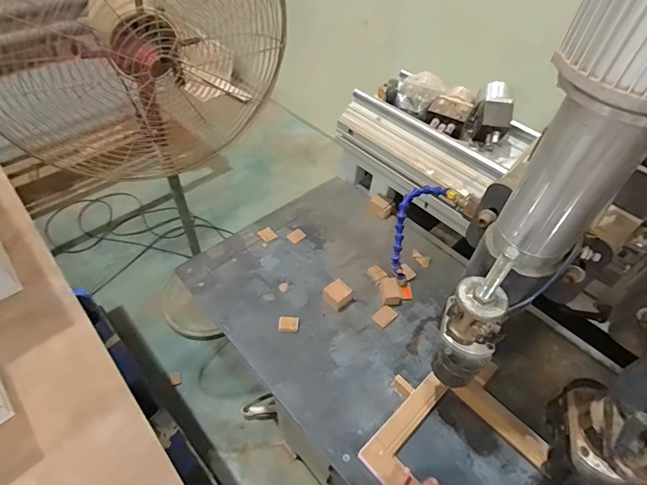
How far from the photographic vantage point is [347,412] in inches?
27.84

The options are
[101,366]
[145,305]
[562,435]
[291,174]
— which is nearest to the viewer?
[562,435]

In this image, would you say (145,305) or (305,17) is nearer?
(145,305)

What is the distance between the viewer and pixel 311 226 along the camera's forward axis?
105.9cm

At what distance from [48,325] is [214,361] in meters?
0.876

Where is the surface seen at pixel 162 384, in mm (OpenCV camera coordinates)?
(-624, 550, 1461)

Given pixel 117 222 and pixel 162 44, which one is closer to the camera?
pixel 162 44

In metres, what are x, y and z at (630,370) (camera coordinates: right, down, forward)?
(0.346, 0.144, 0.426)

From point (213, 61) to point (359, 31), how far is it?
171.8 centimetres

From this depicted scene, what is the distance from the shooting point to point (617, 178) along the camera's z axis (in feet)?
1.090

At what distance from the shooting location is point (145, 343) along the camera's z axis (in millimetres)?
1533

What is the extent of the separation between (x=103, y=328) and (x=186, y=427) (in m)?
0.508

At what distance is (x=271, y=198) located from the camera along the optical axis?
2086mm

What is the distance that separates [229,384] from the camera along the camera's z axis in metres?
1.503

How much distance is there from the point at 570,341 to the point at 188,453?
1144mm

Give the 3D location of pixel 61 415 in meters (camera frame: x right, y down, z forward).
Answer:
(-0.450, 0.297, 0.648)

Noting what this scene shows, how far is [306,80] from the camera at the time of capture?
2567 millimetres

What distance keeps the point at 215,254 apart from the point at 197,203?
4.563ft

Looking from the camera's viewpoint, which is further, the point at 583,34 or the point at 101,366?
the point at 101,366

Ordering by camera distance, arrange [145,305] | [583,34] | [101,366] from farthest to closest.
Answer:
[145,305] > [101,366] > [583,34]

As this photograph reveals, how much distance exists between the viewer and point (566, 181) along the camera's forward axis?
358 millimetres

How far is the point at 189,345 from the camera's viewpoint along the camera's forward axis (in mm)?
1599

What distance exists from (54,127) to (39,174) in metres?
1.890
